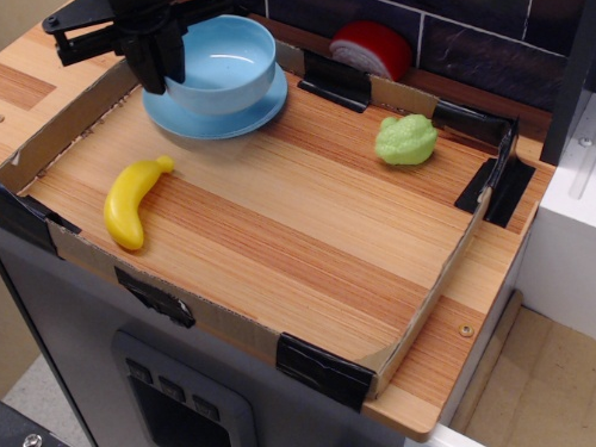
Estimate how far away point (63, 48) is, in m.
0.41
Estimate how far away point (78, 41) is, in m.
0.41
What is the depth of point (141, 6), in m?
0.40
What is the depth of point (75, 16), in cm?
39.6
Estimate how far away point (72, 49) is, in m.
0.41
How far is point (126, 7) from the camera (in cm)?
39.3
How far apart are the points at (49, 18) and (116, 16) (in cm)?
3.7
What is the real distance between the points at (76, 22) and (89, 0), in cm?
1.8
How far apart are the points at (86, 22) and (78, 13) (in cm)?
0.9
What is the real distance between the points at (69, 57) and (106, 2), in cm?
3.8
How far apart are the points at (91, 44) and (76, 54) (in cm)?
1.0
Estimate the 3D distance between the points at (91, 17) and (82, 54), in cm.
2.6
